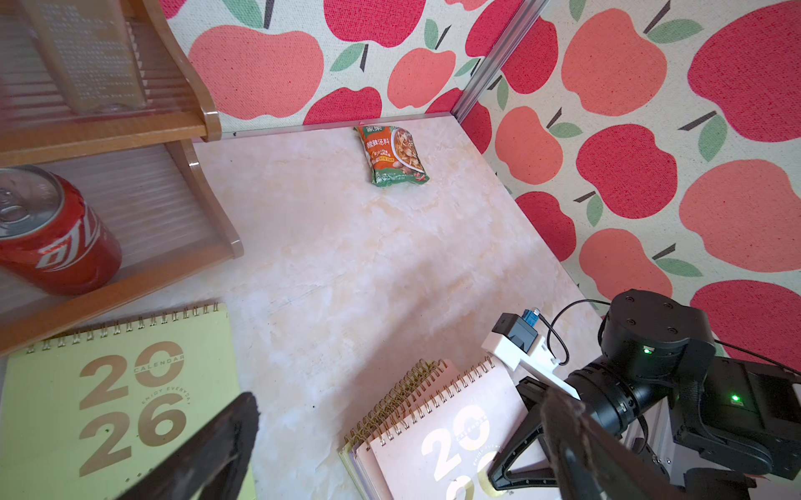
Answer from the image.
the on-screen vertical direction for getting the red can near (x=65, y=223) to the yellow-green calendar near (x=109, y=393) is down
Compared with the jaws, the red can near (x=65, y=223) is further to the left in the image.
to get centred horizontally in the frame, the yellow-green calendar near (x=109, y=393) needs to go right.
